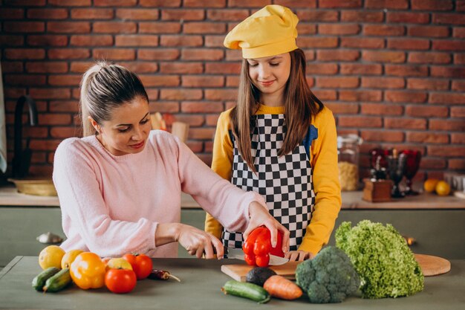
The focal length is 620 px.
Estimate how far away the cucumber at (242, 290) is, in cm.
155.8
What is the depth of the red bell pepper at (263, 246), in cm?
177.9
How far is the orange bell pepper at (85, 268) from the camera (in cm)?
160.4
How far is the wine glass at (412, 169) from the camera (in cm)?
343.6
